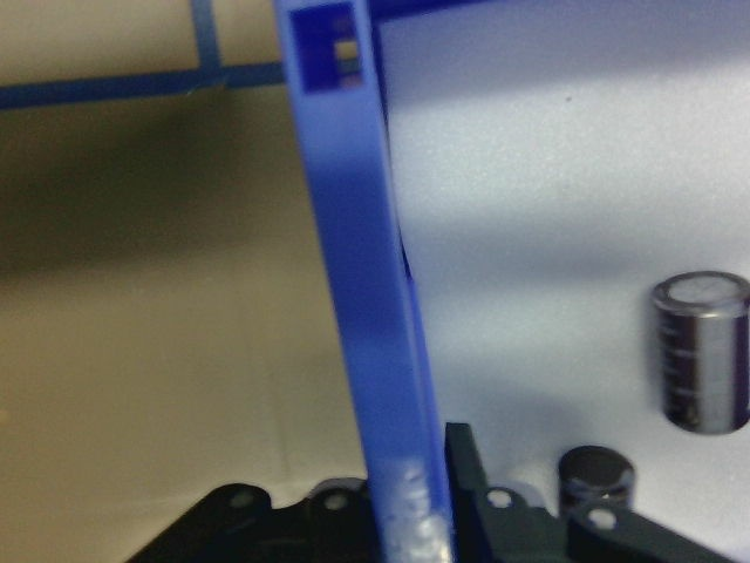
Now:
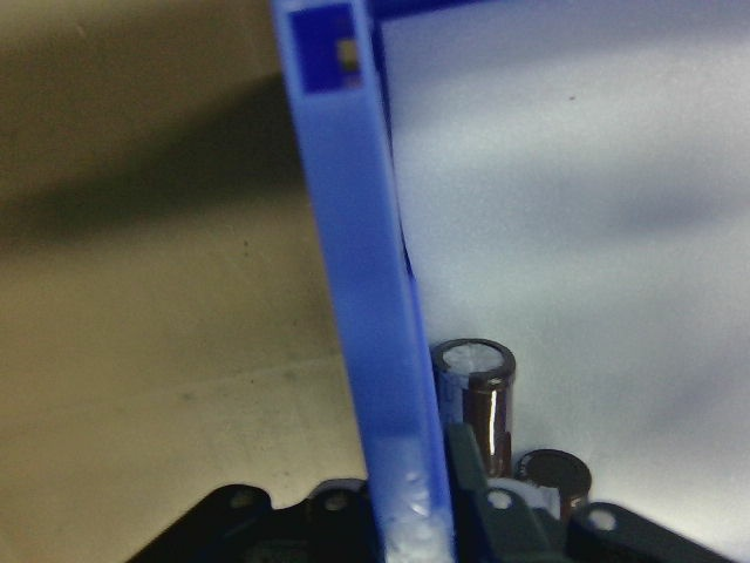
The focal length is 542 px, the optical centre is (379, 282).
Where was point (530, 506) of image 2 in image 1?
on the gripper
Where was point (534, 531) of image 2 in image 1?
on the gripper
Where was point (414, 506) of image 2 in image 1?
moved
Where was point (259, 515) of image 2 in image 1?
on the gripper
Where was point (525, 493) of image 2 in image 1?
on the gripper
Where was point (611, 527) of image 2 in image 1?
on the gripper
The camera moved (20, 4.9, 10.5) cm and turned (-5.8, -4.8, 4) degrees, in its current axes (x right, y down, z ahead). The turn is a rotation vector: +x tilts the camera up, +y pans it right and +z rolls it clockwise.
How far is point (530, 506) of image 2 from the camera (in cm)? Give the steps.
Match in image 1: it moves with the camera, so can't triangulate
Depth ≈ 10.9 cm
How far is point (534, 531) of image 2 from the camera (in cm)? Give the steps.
Match in image 1: it moves with the camera, so can't triangulate
Depth ≈ 9.9 cm
